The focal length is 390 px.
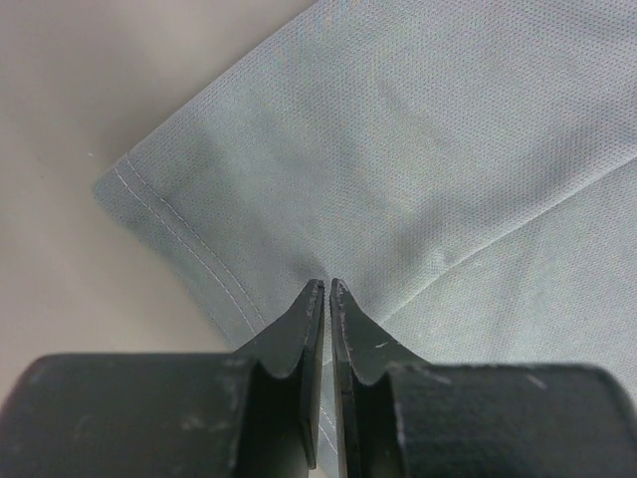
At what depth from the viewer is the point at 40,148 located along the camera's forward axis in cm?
16.0

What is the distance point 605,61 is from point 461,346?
0.127 m

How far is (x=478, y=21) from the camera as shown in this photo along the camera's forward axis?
5.46 inches

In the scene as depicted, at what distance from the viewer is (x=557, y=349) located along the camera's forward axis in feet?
0.584

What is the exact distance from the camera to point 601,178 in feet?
0.506

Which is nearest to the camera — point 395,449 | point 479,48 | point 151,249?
point 395,449

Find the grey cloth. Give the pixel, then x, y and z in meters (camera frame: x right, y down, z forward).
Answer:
(398, 149), at (0.030, -0.035, 0.153)

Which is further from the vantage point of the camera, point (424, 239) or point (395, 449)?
point (424, 239)

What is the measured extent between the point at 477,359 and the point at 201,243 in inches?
5.39

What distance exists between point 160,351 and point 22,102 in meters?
0.121

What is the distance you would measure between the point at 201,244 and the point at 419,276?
0.094 m

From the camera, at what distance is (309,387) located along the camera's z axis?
0.286 feet

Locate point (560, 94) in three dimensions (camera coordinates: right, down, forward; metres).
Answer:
(0.090, -0.055, 0.145)

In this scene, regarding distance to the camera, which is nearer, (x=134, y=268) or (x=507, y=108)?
(x=507, y=108)

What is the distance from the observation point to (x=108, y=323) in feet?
0.604

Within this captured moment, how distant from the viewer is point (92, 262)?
17.5 cm

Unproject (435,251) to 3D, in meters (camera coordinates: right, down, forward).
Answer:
(0.047, 0.005, 0.162)

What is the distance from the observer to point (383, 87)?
0.146 m
